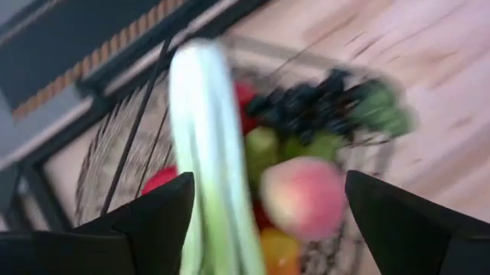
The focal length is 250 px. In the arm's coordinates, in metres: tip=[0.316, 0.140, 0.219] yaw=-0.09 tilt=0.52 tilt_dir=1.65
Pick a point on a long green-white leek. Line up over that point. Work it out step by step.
Long green-white leek: pixel (204, 145)
Going straight down, the gripper lands at: (271, 181)
Error right in the image ≈ -0.056 m
Error up in the image ≈ 0.030 m
Image right, in the arm's axes = (cos(yaw), sin(yaw)) = (cos(-0.09), sin(-0.09)) = (0.996, -0.090)
Image up, in the arm's axes = (-sin(yaw), cos(yaw)) = (0.090, 0.996)
Move = error right × image right + error up × image up = -0.056 × (0.996, -0.090) + 0.030 × (0.090, 0.996) = (-0.053, 0.035) m
Target = tip + move = (0.316, 0.140) + (-0.053, 0.035) = (0.263, 0.175) m
Distance to move = √((-0.053)² + 0.035²) = 0.064 m
Lined up before the move (within 0.02 m)? 0.064 ≥ 0.02, so no
